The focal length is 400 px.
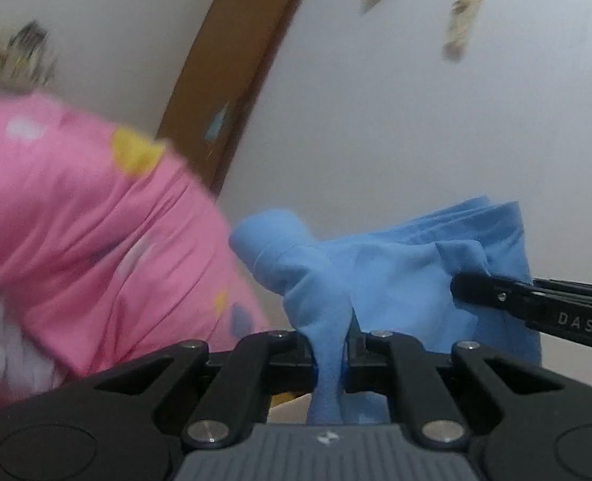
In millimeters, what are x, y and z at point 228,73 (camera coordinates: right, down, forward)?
(-353, -844, 1879)

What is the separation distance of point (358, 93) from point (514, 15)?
624mm

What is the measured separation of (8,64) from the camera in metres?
1.379

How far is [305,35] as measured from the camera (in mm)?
1576

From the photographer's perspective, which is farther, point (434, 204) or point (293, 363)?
point (434, 204)

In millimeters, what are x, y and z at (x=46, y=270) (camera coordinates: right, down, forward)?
(-259, 34, 353)

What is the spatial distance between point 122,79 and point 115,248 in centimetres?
215.5

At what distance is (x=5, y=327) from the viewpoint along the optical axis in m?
0.330

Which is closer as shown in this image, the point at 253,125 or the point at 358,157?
the point at 358,157

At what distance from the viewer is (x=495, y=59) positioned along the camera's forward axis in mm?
997

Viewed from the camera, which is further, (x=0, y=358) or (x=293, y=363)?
(x=0, y=358)

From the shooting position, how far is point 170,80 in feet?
7.599

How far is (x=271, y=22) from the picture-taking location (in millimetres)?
1702

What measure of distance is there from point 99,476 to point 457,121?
1217 millimetres

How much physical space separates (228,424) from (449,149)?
1170 millimetres

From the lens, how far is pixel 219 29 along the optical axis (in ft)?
6.666

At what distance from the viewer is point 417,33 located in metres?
1.189
